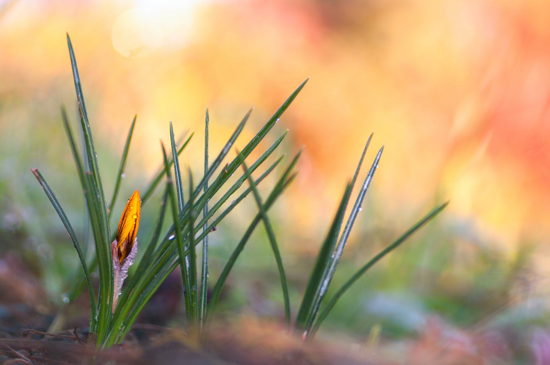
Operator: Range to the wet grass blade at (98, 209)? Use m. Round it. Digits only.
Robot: 0.15
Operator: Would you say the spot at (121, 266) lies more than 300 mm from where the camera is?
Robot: no
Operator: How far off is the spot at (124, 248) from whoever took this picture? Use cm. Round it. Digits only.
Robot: 17
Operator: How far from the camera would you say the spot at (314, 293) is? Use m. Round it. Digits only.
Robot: 0.17
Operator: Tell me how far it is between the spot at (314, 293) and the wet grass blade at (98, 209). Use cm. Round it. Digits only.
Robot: 8
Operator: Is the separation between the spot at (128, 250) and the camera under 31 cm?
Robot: yes
